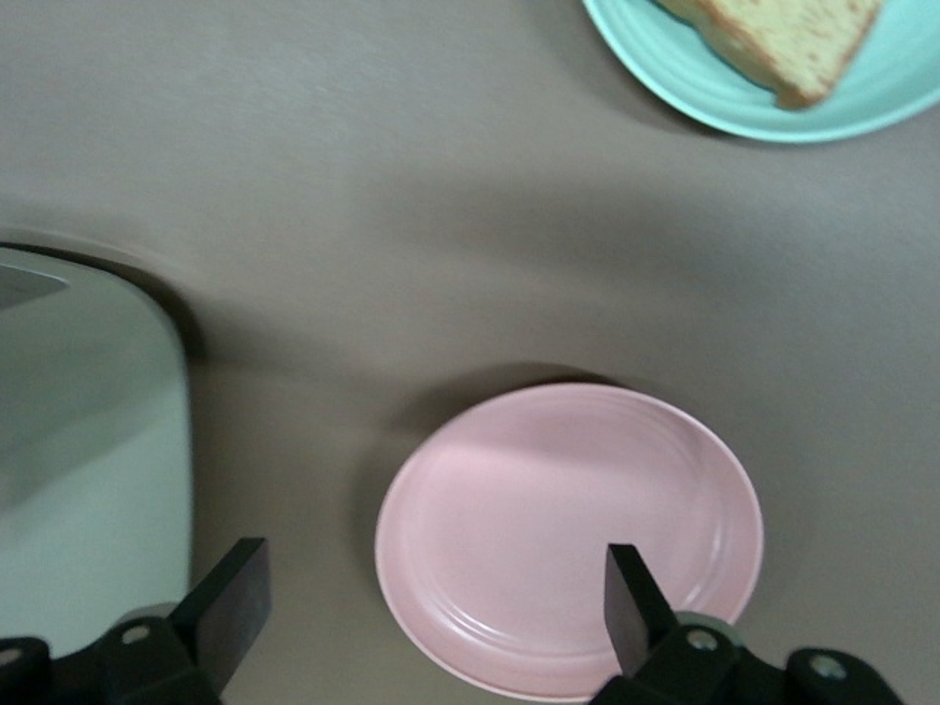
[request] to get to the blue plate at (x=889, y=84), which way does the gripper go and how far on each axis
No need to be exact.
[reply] right: 18 cm, up: 17 cm, forward: 8 cm
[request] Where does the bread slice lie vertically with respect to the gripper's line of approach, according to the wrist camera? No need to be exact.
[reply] up: 18 cm
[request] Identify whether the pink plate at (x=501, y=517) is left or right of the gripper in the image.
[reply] right
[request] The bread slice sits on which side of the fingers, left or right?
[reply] right
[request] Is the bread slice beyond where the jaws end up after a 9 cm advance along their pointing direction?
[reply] nope
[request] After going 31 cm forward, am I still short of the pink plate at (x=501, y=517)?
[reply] nope
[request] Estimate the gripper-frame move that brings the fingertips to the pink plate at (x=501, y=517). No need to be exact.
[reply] right: 2 cm, down: 4 cm, forward: 14 cm
